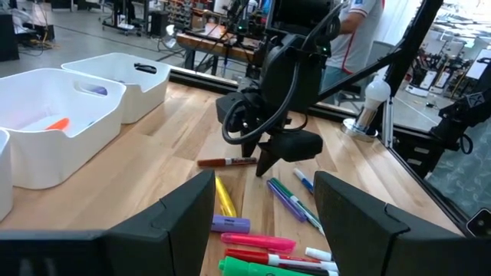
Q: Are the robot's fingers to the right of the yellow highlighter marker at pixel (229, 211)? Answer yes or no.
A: yes
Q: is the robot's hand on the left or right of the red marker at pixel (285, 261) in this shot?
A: left
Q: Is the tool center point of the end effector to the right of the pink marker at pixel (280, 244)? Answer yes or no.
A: no
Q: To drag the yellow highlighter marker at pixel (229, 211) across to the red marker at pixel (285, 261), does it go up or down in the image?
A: down
